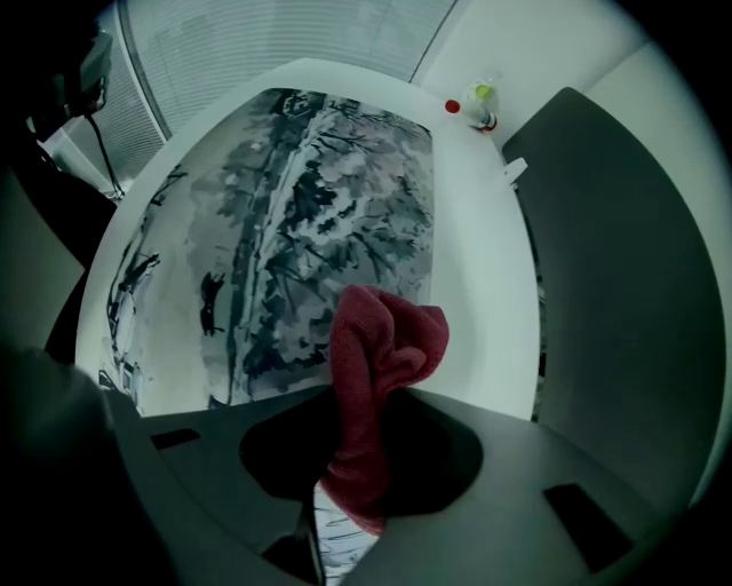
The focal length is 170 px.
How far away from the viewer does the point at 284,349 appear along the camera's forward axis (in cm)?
11.0

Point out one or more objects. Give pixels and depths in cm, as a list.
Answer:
- red cloth (383, 356): 9.3 cm

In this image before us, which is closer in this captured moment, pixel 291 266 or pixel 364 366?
pixel 364 366

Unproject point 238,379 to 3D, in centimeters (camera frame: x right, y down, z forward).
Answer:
(-8.8, 5.9, 9.6)

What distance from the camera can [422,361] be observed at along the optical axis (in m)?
0.096

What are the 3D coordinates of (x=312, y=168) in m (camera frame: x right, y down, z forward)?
(-0.052, -0.125, 0.146)

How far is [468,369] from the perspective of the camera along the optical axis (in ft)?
0.470

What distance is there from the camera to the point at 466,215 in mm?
188

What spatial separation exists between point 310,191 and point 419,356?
160 millimetres

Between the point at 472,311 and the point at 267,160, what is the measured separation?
26.0 cm

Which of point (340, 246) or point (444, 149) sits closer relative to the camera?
point (340, 246)

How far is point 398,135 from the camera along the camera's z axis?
0.641 feet

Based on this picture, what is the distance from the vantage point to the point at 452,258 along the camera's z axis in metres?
0.165

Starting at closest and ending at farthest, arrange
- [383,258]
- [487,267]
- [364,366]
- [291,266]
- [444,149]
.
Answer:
[364,366]
[291,266]
[383,258]
[487,267]
[444,149]

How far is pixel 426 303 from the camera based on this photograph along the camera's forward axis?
0.145 m

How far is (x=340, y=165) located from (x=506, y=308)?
24.9 centimetres

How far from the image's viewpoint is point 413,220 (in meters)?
0.162

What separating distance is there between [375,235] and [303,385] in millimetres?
132
